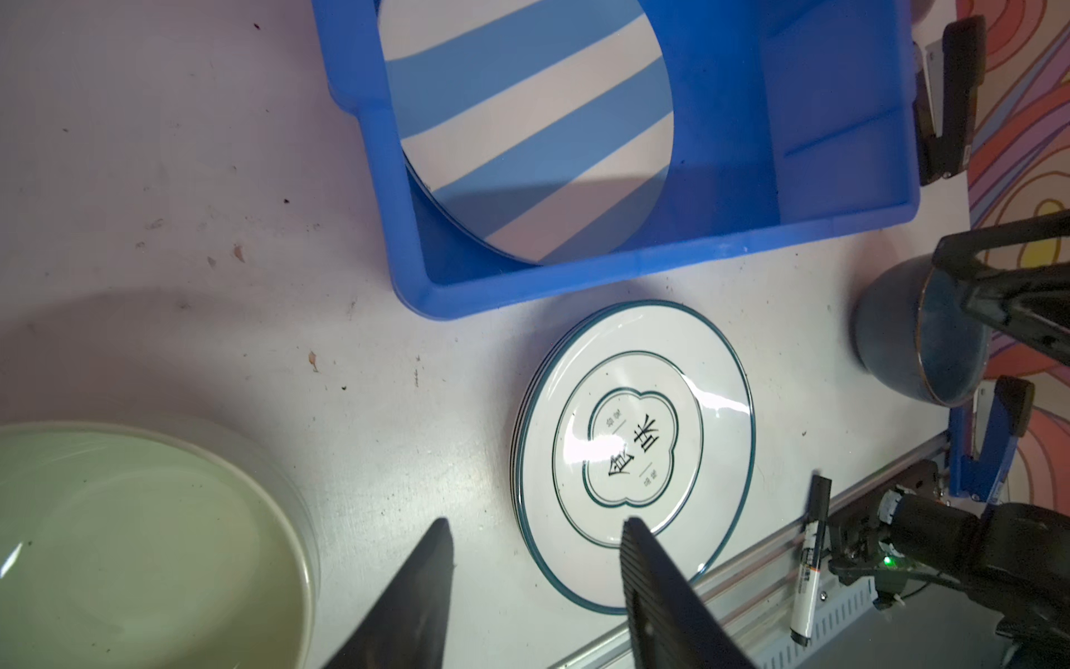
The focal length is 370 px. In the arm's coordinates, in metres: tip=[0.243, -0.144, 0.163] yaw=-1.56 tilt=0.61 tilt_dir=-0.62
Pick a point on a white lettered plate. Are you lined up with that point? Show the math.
White lettered plate: pixel (633, 440)
Where the gripper would land if lowered vertically: (438, 418)
Gap right in the picture: about 0.140 m
Gap up in the picture: about -0.024 m
Picture right, in the arm's axes = (cos(yaw), sin(yaw)) = (cos(-1.56), sin(-1.56)) = (0.011, -1.000)
Picture up, in the arm's axes = (-sin(yaw), cos(yaw)) = (1.000, 0.011)
Move = gap right * picture right + gap up * picture up = 0.140 * (0.011, -1.000) + (-0.024) * (1.000, 0.011) = (-0.022, -0.140) m
New position = tip + move = (0.243, -0.144) + (-0.022, -0.140) = (0.221, -0.284) m
Length of the move = sqrt((-0.022)^2 + (-0.140)^2) = 0.142 m
Lined up (within 0.02 m)? 0.142 >= 0.02, so no
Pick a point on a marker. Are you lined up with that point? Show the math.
Marker: pixel (808, 583)
Where the gripper would land if lowered vertically: (438, 418)
Gap right in the picture: about 0.342 m
Gap up in the picture: about -0.173 m
Picture right, in the arm's axes = (cos(yaw), sin(yaw)) = (cos(-1.56), sin(-1.56)) = (0.011, -1.000)
Picture up, in the arm's axes = (-sin(yaw), cos(yaw)) = (1.000, 0.011)
Move = gap right * picture right + gap up * picture up = 0.342 * (0.011, -1.000) + (-0.173) * (1.000, 0.011) = (-0.169, -0.344) m
New position = tip + move = (0.243, -0.144) + (-0.169, -0.344) = (0.074, -0.488) m
Length of the move = sqrt((-0.169)^2 + (-0.344)^2) = 0.383 m
Lined up (within 0.02 m)? 0.383 >= 0.02, so no
